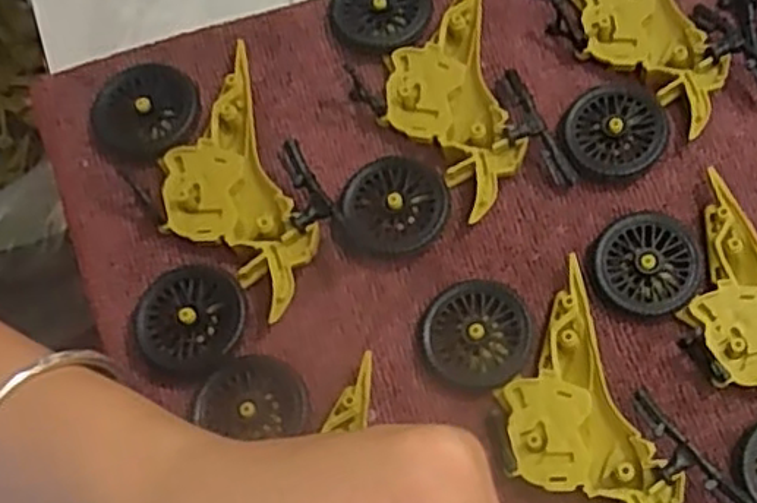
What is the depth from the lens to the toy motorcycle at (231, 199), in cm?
29.3
